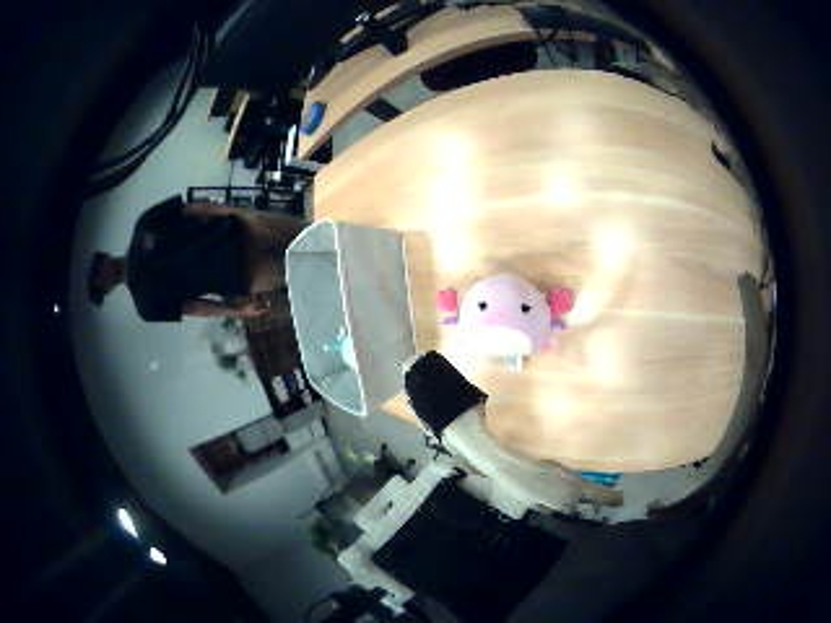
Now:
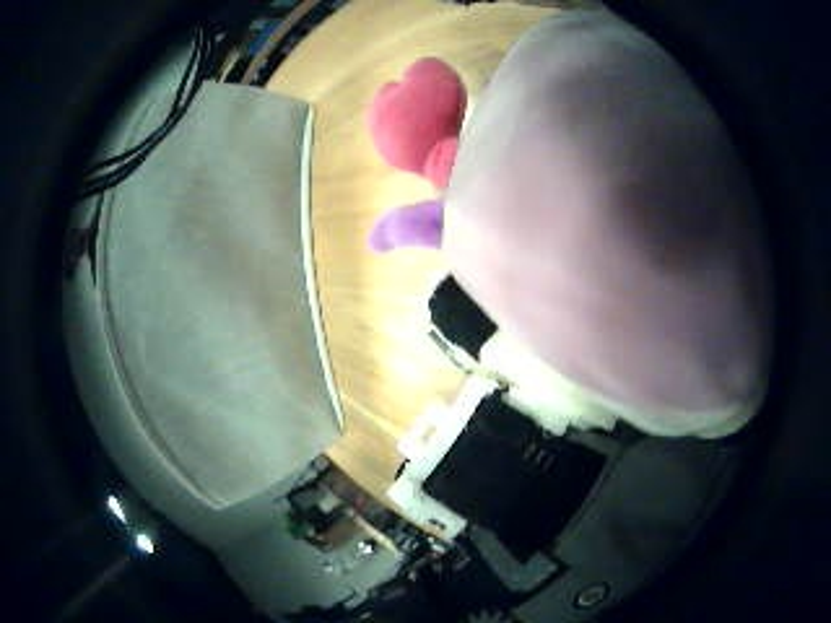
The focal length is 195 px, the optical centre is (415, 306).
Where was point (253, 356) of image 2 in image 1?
[396, 333]
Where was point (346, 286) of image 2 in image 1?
[429, 307]
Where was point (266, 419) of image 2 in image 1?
[397, 359]
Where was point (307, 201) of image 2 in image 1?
[409, 277]
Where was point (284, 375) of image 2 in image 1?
[404, 341]
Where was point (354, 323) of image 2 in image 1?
[432, 319]
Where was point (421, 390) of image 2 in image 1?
[456, 335]
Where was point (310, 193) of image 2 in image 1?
[409, 274]
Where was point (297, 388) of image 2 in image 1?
[406, 347]
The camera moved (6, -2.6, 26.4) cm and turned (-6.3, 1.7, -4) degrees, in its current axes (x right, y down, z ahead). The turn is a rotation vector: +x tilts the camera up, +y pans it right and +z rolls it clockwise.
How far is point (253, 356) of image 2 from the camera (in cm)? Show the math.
Match in image 1: (396, 333)
Lens distortion: too large to triangulate
Estimated depth ≈ 10.4 cm
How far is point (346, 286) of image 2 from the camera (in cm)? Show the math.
Match in image 1: (429, 307)
Lens distortion: small
Corrected for the turn = (429, 307) rotated by (6.3, -1.7, 4) degrees = (424, 286)
Parallax in x = 424 - 346 = 78 px
Pixels from centre = 424 - 415 = 9 px
Depth = (focal length · move right - pixels from centre · move ahead) / parallax = (195 · 6 - 9 · 26.4) / 78 = (1170 - 237.6) / 78 = 932.4 / 78 = 12.0 cm
